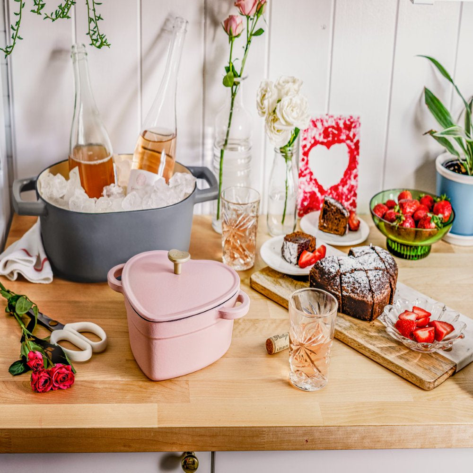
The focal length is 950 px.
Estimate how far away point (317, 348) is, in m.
1.373
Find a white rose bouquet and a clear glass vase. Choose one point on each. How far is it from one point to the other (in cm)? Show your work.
White rose bouquet: at (283, 114), depth ~ 158.4 cm
Clear glass vase: at (232, 150), depth ~ 173.8 cm
Gap in the image plane ~ 9.8 cm
Depth gap = 173.8 - 158.4 = 15.4 cm
Straight-line distance = sqrt(gap in the image plane**2 + depth gap**2) = sqrt(9.8**2 + 15.4**2) = 18.3 cm
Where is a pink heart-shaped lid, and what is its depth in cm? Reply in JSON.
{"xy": [174, 288], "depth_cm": 137.4}
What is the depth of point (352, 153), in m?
1.804
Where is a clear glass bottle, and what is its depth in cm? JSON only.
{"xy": [160, 121], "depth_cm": 169.2}
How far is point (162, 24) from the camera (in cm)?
167.3
